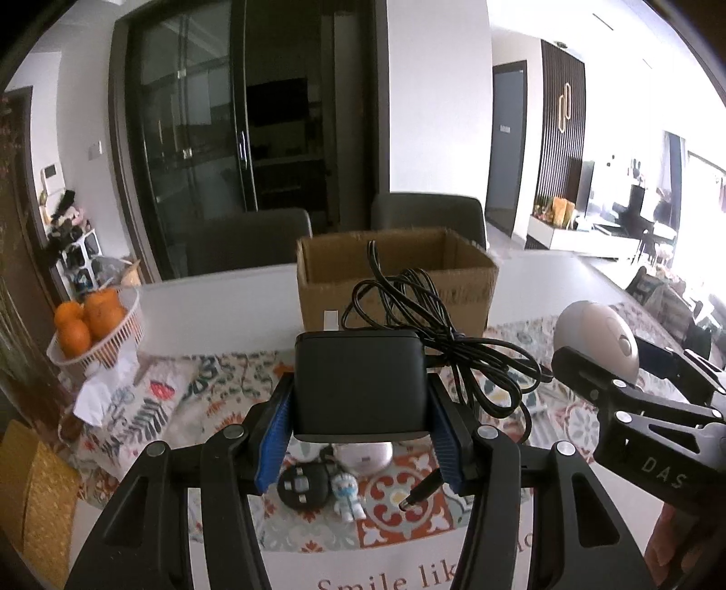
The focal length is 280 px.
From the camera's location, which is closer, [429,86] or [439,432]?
[439,432]

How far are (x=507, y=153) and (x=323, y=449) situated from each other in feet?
12.542

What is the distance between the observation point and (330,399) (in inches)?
3.88

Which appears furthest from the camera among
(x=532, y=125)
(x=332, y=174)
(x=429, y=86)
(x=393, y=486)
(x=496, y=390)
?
(x=532, y=125)

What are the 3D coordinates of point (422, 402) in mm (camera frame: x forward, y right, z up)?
(98, 23, -35)

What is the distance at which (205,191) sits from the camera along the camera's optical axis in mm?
1319

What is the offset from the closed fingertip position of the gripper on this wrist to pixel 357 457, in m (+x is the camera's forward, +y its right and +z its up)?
(0.120, -0.002, -0.113)

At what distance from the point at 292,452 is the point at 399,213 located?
2.395 feet

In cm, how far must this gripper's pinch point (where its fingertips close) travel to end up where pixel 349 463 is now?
16.8

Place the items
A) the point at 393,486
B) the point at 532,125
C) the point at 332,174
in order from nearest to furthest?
the point at 393,486
the point at 332,174
the point at 532,125

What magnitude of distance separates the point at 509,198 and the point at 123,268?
3968mm

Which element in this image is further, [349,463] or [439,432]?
[349,463]

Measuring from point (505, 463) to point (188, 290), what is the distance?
694 mm

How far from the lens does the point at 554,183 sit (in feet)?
6.988

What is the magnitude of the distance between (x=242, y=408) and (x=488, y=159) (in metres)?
1.658

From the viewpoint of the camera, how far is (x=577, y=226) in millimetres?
2060

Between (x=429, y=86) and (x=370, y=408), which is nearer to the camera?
(x=370, y=408)

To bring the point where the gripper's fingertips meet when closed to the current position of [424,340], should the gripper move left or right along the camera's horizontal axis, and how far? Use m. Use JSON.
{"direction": "right", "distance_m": 0.030}

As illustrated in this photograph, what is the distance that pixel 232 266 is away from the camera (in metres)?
0.677

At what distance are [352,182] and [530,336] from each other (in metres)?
1.401

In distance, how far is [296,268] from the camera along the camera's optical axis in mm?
637

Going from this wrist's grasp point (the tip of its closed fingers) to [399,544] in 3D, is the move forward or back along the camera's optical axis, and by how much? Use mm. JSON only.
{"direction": "forward", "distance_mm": 61}

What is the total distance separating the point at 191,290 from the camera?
0.579 meters

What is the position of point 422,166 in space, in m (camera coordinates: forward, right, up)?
(1.310, 0.330, 0.751)

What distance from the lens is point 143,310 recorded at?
514 mm

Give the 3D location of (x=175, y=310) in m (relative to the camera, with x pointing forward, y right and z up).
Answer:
(0.511, -0.401, -0.004)

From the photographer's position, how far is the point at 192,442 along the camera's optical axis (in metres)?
0.277
